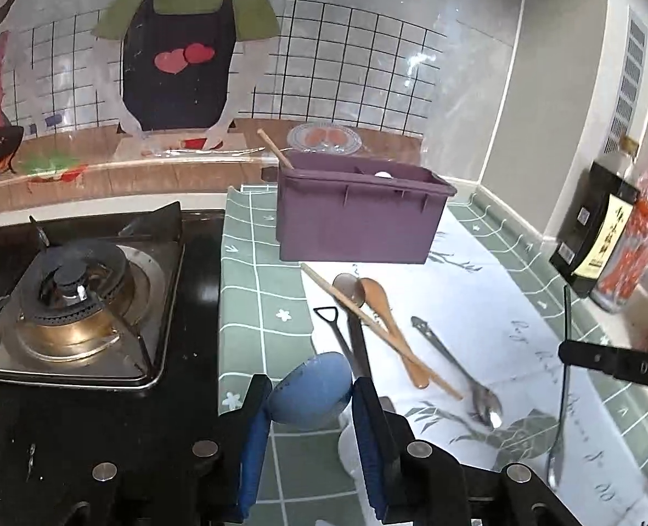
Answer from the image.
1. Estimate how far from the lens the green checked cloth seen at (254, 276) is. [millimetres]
332 mm.
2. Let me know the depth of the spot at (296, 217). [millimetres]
344 mm.
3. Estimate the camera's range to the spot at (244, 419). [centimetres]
8.3 cm.
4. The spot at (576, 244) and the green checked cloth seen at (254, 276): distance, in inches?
17.8 in.
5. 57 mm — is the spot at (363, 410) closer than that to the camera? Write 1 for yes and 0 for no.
0
